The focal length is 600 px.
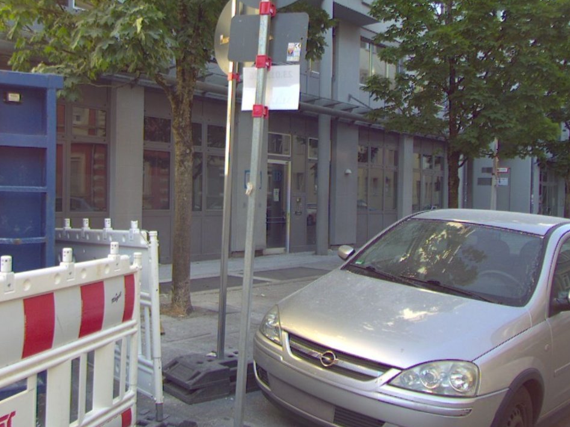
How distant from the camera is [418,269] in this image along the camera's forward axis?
440cm

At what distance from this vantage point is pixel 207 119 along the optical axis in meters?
13.0

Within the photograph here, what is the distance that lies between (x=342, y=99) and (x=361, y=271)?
12.9m

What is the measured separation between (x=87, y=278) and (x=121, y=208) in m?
2.02

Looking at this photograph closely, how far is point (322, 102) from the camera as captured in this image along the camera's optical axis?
15.0 m

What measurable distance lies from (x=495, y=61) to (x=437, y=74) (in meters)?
2.68

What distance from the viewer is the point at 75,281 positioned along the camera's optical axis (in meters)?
8.91

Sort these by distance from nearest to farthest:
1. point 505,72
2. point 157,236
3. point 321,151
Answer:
point 157,236 < point 505,72 < point 321,151

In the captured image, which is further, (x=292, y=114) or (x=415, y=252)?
(x=292, y=114)

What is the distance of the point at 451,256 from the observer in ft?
14.3

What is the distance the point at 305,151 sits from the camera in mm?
16007

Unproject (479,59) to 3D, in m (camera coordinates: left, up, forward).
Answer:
(-3.38, 2.63, 11.27)

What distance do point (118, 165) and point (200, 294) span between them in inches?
154

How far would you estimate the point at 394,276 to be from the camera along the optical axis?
4.35 meters

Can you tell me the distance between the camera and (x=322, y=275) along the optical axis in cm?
443

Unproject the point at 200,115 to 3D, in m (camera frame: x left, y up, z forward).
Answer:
(1.83, 2.03, 12.77)

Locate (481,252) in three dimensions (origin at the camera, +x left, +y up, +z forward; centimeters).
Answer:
(-132, -26, 439)

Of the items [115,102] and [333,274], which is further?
[115,102]

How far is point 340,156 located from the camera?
55.4ft

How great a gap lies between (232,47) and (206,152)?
999 cm

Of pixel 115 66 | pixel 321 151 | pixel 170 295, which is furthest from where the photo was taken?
pixel 321 151

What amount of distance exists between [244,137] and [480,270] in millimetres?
9921

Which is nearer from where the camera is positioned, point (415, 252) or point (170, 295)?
point (415, 252)
